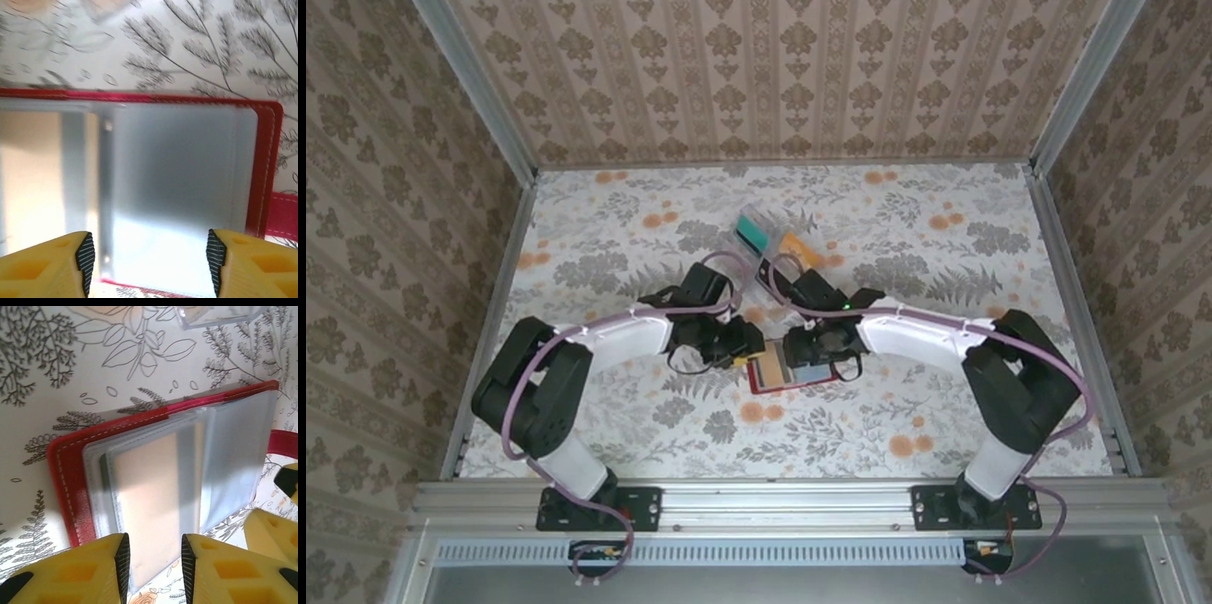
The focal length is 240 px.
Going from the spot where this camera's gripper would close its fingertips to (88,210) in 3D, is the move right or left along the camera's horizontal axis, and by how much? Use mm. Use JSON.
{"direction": "left", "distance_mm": 31}

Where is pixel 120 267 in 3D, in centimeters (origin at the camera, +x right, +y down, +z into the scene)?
(-1.6, 6.5, 13.2)

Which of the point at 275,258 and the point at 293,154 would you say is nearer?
the point at 275,258

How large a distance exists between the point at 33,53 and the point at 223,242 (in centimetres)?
12.4

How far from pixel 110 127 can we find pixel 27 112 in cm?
4.5

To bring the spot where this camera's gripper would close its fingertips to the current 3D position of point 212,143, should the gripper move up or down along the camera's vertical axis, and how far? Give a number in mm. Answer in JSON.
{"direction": "up", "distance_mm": 38}

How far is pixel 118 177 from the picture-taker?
0.381ft

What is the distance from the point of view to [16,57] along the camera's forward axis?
0.126 meters

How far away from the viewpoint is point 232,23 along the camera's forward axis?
10.5 cm

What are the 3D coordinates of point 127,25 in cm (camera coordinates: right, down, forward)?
(-1.0, -5.8, 11.3)

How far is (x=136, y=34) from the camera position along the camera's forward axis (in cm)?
11.3

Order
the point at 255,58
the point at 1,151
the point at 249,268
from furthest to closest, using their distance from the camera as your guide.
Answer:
1. the point at 1,151
2. the point at 255,58
3. the point at 249,268

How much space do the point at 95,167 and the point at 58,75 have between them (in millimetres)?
51

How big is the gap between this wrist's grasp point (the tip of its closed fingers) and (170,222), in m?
0.027

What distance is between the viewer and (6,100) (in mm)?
126

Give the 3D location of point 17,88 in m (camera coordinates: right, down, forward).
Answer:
(-0.071, -0.033, 0.129)

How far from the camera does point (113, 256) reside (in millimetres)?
128

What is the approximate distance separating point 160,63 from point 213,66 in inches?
0.96

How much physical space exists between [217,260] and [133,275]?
6.8 cm

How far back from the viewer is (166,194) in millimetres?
115

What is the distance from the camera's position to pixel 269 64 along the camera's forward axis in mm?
105

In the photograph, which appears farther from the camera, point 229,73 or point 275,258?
point 229,73

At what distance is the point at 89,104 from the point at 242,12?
79 millimetres

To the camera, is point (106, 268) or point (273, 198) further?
point (106, 268)

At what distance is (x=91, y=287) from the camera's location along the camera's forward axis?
5.52 inches

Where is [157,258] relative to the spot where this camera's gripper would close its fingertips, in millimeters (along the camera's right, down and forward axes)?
(4, 22, 33)

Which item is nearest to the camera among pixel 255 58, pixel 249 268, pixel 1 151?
pixel 249 268
